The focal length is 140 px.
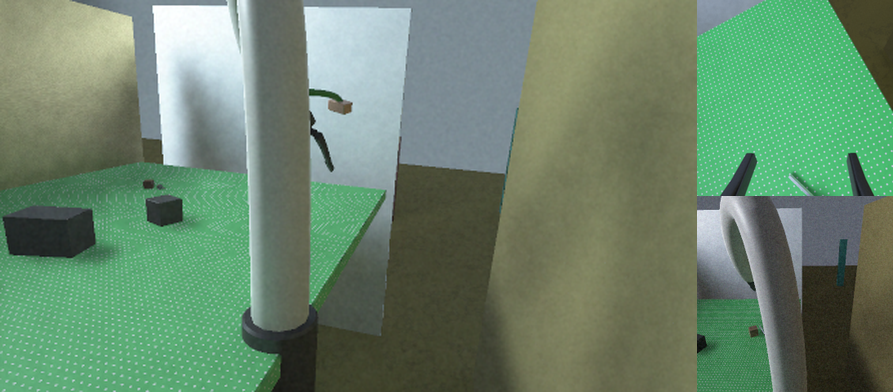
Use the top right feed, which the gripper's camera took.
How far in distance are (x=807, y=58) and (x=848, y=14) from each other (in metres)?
0.864

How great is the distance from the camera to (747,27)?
31.9cm

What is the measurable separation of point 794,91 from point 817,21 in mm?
141

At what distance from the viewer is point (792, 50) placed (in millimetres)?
275

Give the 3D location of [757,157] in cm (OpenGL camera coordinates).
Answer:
(-6.0, -10.1, -25.6)

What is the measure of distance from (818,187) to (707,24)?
21.27 inches

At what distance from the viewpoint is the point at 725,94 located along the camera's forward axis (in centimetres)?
30.2

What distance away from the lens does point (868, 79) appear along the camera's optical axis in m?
0.219

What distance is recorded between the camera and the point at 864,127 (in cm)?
20.8

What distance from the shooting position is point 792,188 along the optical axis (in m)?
0.227

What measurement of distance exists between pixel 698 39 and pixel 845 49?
0.318 metres

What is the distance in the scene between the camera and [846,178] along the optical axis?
0.204 m

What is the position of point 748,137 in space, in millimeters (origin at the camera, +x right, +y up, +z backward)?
(-78, -68, -268)

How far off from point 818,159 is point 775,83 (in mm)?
152

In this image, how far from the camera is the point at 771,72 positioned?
27.9cm

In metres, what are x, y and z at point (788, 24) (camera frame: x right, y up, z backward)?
(-0.010, 0.144, -0.289)

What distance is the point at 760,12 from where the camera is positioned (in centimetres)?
31.7
